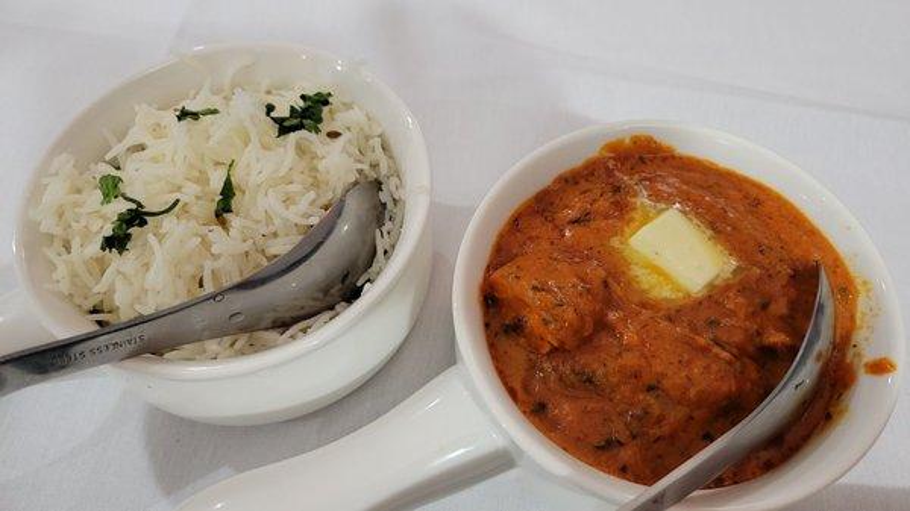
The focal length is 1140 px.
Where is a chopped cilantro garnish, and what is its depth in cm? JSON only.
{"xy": [131, 223], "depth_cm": 37.9}
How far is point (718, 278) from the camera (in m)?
0.35
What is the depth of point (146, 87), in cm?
41.1
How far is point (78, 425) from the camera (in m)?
0.39
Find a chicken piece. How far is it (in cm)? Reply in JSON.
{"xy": [548, 299], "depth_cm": 33.6}
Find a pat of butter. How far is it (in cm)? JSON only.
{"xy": [680, 250], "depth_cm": 35.3}
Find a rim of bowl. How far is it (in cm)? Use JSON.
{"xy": [337, 322], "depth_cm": 34.4}
